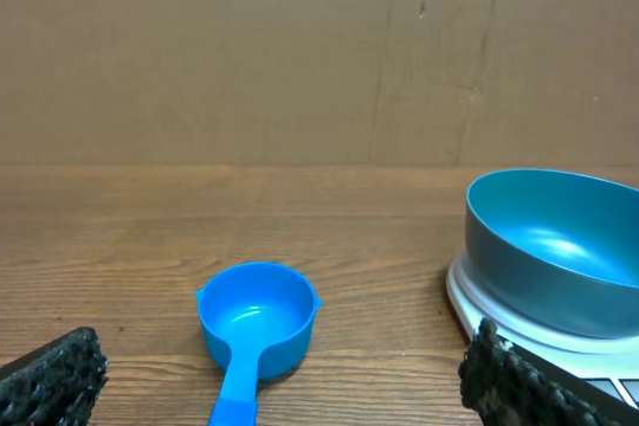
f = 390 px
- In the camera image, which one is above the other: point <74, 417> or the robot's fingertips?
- The robot's fingertips
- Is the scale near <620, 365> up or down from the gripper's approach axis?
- Down
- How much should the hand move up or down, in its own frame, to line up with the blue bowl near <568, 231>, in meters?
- Down: 0.100 m
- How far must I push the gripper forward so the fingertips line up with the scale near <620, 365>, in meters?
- ~0.124 m
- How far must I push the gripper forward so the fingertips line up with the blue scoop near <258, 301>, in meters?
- ~0.190 m
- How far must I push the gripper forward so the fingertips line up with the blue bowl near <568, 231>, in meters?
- ~0.244 m
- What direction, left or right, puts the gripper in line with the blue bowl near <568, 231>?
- Right
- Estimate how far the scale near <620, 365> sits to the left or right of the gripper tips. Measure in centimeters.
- Right: 23.2 cm
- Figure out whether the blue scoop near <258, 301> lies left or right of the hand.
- Left
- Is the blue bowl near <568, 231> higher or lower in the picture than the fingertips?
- Higher
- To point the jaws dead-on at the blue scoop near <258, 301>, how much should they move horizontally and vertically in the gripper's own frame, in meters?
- Left: 0.029 m / down: 0.138 m
